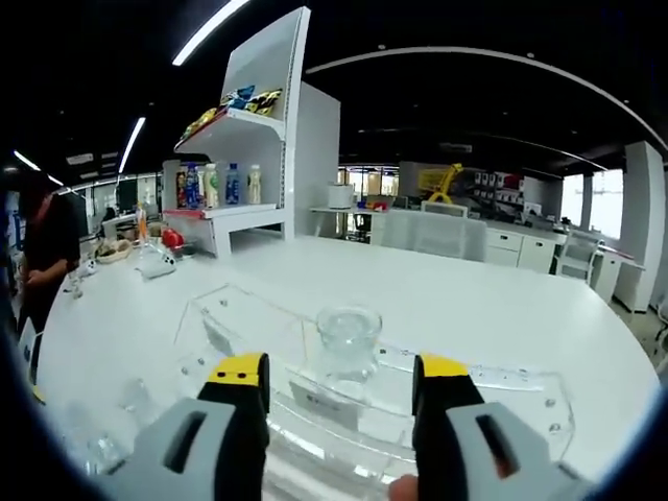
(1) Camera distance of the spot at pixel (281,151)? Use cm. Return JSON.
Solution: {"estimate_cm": 85.4}
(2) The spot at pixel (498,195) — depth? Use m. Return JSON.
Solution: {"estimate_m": 3.954}
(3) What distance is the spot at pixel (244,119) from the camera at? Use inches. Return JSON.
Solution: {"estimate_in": 25.5}
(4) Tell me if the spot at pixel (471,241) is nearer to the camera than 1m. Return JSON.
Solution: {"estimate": true}
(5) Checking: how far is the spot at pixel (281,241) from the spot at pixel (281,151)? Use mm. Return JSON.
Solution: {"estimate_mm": 396}
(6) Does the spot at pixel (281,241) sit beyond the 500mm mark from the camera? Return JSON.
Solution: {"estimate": true}
